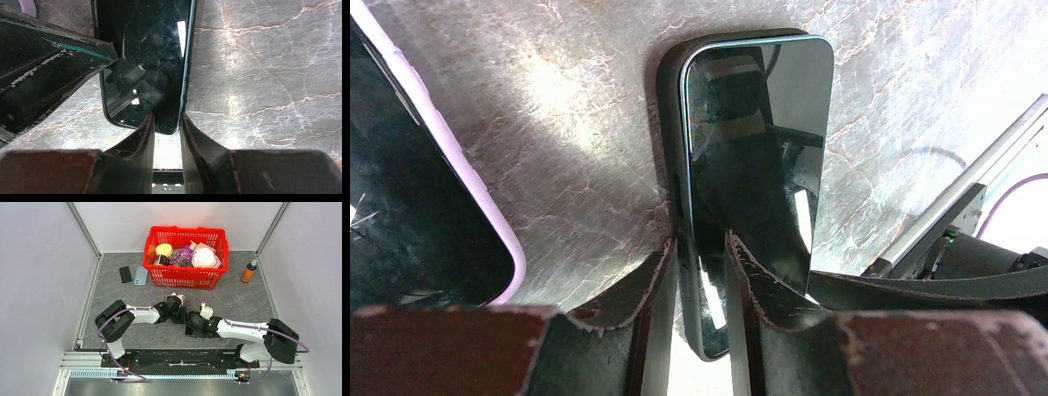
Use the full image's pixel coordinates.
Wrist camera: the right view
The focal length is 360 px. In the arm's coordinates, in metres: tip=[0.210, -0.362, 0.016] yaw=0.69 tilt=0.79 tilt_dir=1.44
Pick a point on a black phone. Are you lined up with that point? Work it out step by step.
Black phone: pixel (761, 140)
Spot straight below the gripper: (700, 243)
Error right in the picture ≈ 0.029 m
Error up in the picture ≈ 0.041 m
Picture right, in the arm's axes = (cos(yaw), sin(yaw)) = (cos(0.69), sin(0.69)) = (0.771, 0.637)
Picture up, in the arm's axes = (-sin(yaw), cos(yaw)) = (-0.637, 0.771)
Move = error right · picture right + error up · picture up = 0.029 · (0.771, 0.637) + 0.041 · (-0.637, 0.771) = (-0.004, 0.050) m
Goal = tip + move = (0.210, -0.362) + (-0.004, 0.050) = (0.206, -0.312) m
Distance to move = √((-0.004)² + 0.050²) = 0.050 m
Lined up (within 0.02 m)? 0.050 ≥ 0.02, so no
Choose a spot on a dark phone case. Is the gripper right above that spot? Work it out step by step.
Dark phone case: pixel (669, 148)
Spot straight below the gripper: (700, 243)
Error right in the picture ≈ -0.010 m
Error up in the picture ≈ 0.041 m
Picture right, in the arm's axes = (cos(yaw), sin(yaw)) = (cos(0.69), sin(0.69)) = (0.771, 0.637)
Picture up, in the arm's axes = (-sin(yaw), cos(yaw)) = (-0.637, 0.771)
Move = error right · picture right + error up · picture up = -0.010 · (0.771, 0.637) + 0.041 · (-0.637, 0.771) = (-0.034, 0.025) m
Goal = tip + move = (0.210, -0.362) + (-0.034, 0.025) = (0.176, -0.337) m
Distance to move = √((-0.034)² + 0.025²) = 0.042 m
Lined up (within 0.02 m)? 0.042 ≥ 0.02, so no
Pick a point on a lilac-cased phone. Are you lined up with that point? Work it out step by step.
Lilac-cased phone: pixel (432, 223)
Spot straight below the gripper: (700, 243)
Error right in the picture ≈ -0.084 m
Error up in the picture ≈ 0.035 m
Picture right, in the arm's axes = (cos(yaw), sin(yaw)) = (cos(0.69), sin(0.69)) = (0.771, 0.637)
Picture up, in the arm's axes = (-sin(yaw), cos(yaw)) = (-0.637, 0.771)
Move = error right · picture right + error up · picture up = -0.084 · (0.771, 0.637) + 0.035 · (-0.637, 0.771) = (-0.087, -0.027) m
Goal = tip + move = (0.210, -0.362) + (-0.087, -0.027) = (0.123, -0.389) m
Distance to move = √((-0.087)² + (-0.027)²) = 0.091 m
Lined up (within 0.02 m)? 0.091 ≥ 0.02, so no
